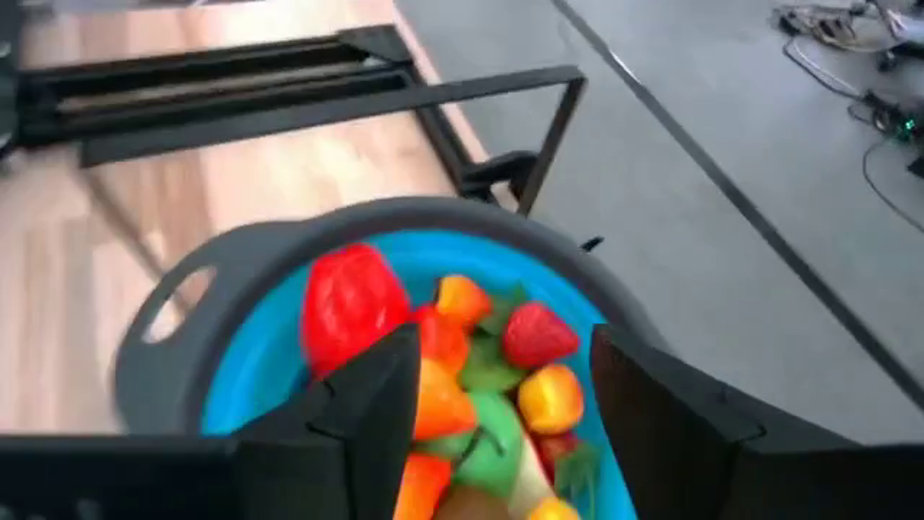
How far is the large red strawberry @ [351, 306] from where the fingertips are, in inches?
4.3 in

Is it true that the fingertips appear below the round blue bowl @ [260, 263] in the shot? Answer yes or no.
yes

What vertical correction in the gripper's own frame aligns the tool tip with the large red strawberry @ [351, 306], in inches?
1.3 in down

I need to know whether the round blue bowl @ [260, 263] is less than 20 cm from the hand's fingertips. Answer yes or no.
yes

